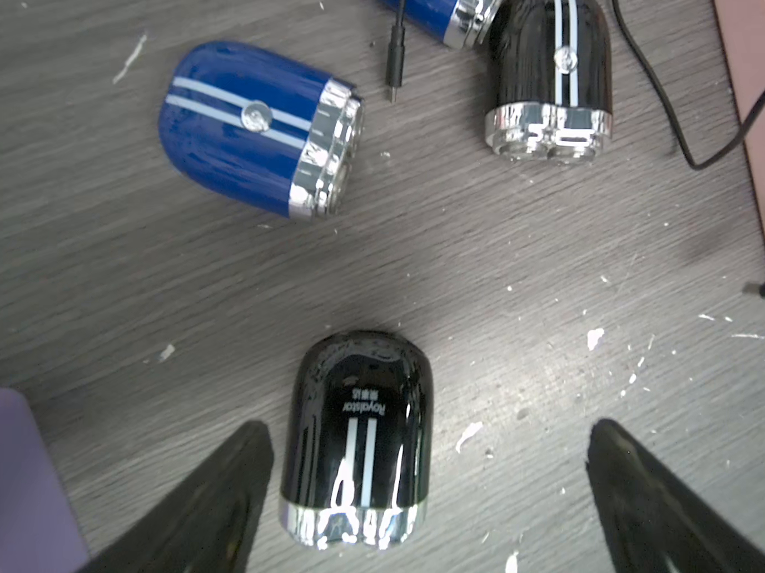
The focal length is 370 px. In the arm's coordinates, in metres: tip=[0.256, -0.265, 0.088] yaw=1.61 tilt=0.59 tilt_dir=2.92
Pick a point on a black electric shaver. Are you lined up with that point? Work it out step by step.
Black electric shaver: pixel (358, 444)
Going straight down, the gripper lands at: (402, 390)
Offset right in the picture ≈ -0.016 m
Offset up in the picture ≈ -0.015 m
Picture right, in the arm's axes = (cos(yaw), sin(yaw)) = (cos(1.61), sin(1.61)) = (-0.039, 0.999)
Picture up, in the arm's axes = (-sin(yaw), cos(yaw)) = (-0.999, -0.039)
Move = offset right × picture right + offset up × picture up = -0.016 × (-0.039, 0.999) + (-0.015) × (-0.999, -0.039) = (0.016, -0.015) m
Goal = tip + move = (0.256, -0.265) + (0.016, -0.015) = (0.272, -0.280) m
Distance to move = √(0.016² + (-0.015)²) = 0.022 m
Lined up (within 0.02 m)? 0.022 ≥ 0.02, so no
